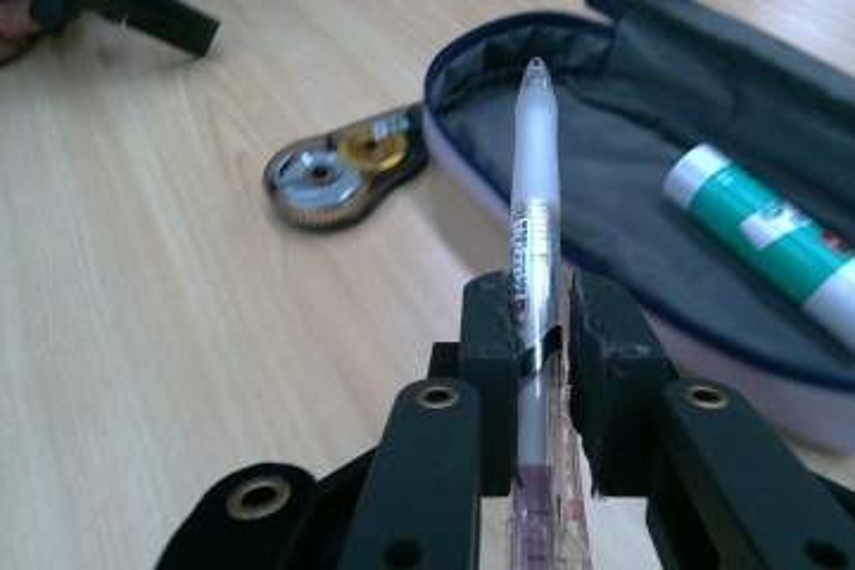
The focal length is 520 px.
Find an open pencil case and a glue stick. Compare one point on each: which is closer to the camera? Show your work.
Open pencil case: pixel (756, 366), depth: about 14.8 cm
Glue stick: pixel (789, 248), depth: about 18.3 cm
Depths: 14.8 < 18.3
Closer to the camera: open pencil case
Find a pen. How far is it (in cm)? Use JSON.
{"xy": [533, 179], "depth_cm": 12.7}
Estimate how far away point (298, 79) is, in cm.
28.3
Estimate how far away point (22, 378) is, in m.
0.184
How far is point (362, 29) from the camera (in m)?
0.311
